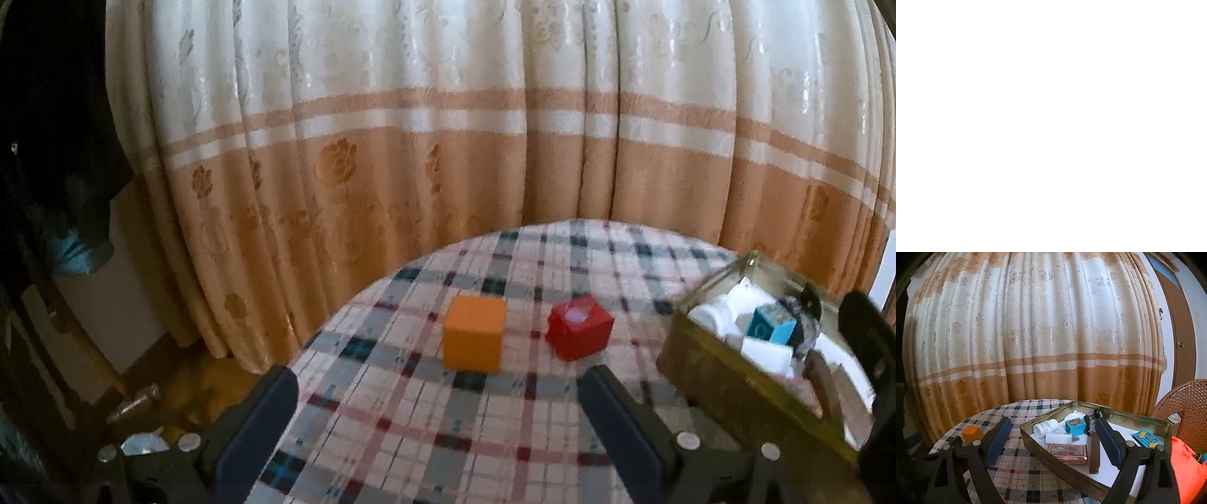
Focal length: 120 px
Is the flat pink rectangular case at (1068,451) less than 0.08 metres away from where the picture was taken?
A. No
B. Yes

A

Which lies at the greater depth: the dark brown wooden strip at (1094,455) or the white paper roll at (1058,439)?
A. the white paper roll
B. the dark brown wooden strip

A

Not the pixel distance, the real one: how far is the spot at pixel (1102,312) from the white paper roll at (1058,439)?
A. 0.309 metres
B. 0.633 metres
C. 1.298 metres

B

